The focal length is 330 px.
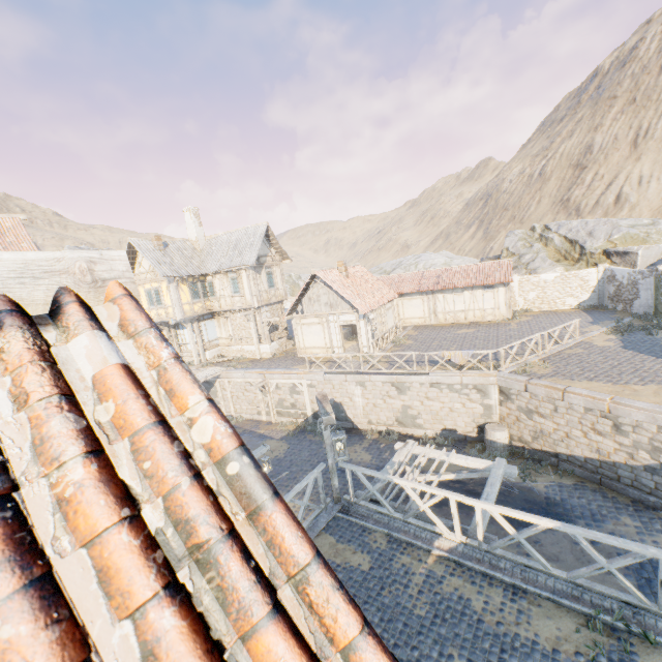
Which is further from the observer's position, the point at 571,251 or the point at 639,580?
the point at 571,251

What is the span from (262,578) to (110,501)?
466 millimetres

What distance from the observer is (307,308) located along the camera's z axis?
2281cm

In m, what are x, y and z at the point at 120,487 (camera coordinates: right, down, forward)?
(-0.60, 0.45, 0.94)

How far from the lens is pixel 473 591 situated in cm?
580

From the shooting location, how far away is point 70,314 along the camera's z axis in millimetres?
1231

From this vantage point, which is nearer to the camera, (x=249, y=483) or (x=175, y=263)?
(x=249, y=483)

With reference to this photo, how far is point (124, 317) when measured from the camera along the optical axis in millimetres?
1355

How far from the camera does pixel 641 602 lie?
503cm

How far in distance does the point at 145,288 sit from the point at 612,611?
2769 centimetres

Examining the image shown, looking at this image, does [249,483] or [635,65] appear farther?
[635,65]

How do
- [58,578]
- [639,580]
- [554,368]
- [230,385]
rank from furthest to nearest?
1. [230,385]
2. [554,368]
3. [639,580]
4. [58,578]

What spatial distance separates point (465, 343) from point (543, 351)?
4830 mm

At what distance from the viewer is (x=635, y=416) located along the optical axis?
1076cm

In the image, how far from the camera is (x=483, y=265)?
91.8 ft

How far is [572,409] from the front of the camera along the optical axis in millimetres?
12500

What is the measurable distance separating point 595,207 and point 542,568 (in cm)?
5457

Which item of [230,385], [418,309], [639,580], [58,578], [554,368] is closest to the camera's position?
[58,578]

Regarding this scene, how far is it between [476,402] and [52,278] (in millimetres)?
16979

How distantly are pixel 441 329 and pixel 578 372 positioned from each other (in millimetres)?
12268

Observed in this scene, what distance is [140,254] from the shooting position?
944 inches

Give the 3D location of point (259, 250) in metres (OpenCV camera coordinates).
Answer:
(-5.13, -5.73, 23.64)

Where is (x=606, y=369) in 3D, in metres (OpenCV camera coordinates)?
(11.69, 1.64, 14.03)
